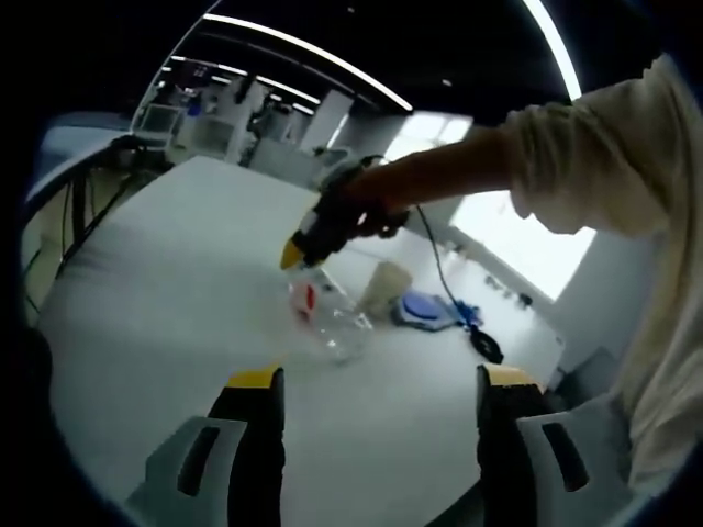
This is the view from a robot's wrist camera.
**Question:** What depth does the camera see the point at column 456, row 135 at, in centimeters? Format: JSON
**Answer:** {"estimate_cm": 310.1}

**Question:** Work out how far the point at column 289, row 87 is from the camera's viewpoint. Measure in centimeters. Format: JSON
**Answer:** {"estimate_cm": 420.0}

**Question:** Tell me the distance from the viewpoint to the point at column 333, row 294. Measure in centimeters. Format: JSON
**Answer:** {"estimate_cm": 28.7}

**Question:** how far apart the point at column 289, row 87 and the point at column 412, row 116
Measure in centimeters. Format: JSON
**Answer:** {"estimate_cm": 325.8}

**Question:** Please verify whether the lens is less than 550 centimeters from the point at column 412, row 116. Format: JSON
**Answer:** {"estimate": true}

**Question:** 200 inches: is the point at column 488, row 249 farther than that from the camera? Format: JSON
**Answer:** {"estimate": false}

